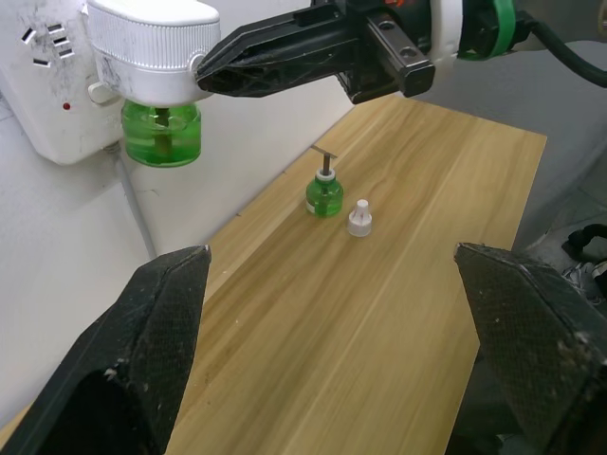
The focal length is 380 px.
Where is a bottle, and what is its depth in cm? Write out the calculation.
Pixel: (161, 135)
Edge pixels: (124, 133), (200, 133)
Apparent size = 200 - 124 = 76 px
Real size ≈ 3.7 cm
Distance = focal length * real size / apparent size = 380 * 3.7 / 76 = 18.5 cm
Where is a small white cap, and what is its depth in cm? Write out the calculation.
Pixel: (358, 220)
Edge pixels: (359, 200), (359, 236)
Apparent size = 236 - 200 = 36 px
Real size ≈ 4.2 cm
Distance = focal length * real size / apparent size = 380 * 4.2 / 36 = 44.3 cm
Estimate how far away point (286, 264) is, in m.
0.416
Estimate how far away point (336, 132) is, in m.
0.585
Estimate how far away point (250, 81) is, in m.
0.170
